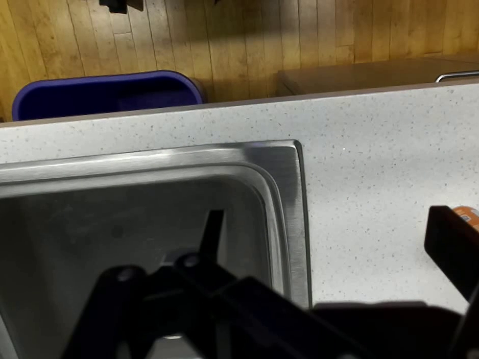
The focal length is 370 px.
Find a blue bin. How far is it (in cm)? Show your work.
Position in the image: (171, 77)
Opposite edges: (12, 102), (196, 85)
Span in pixels = √((196 − 12)² + (102 − 85)²) = 185 px
Actual span ≈ 38.2 cm
Distance = focal length × actual span / span in pixels = 370 × 38.2 / 185 = 76.4 cm
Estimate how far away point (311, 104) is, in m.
0.418
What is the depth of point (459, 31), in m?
1.307
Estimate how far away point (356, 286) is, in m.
0.499
